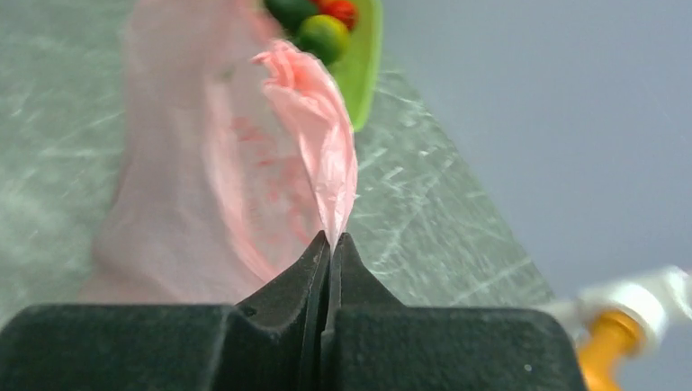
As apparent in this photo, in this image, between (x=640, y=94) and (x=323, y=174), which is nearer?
(x=323, y=174)

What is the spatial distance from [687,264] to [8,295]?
819 mm

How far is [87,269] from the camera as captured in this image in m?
0.357

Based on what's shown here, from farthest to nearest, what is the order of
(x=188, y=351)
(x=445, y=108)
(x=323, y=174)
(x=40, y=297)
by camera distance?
(x=445, y=108), (x=40, y=297), (x=323, y=174), (x=188, y=351)

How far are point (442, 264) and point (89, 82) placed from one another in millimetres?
518

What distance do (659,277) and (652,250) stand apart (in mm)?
432

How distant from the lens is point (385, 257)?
21.56 inches

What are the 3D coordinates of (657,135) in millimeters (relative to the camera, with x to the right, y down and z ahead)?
(430, -83, 529)

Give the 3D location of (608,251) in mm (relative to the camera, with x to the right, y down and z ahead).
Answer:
(431, 92, 633)

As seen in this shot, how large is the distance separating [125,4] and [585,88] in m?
0.640

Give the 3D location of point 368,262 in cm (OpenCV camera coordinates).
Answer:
(3.0, 9.0, 52.8)

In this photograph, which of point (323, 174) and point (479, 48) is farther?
point (479, 48)

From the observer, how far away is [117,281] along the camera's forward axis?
0.360 metres

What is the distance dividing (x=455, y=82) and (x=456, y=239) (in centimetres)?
28.1

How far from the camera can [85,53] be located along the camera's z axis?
43.4 cm

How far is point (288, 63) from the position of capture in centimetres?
15.3

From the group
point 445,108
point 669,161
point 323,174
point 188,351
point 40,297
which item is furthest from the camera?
point 445,108

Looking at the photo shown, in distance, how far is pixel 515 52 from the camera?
0.609m

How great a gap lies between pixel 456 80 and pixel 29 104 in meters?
0.607

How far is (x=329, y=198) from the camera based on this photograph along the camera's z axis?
141 millimetres

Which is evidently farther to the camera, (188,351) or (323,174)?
(323,174)

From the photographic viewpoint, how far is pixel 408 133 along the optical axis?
2.246 ft

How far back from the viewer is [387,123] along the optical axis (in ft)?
2.181
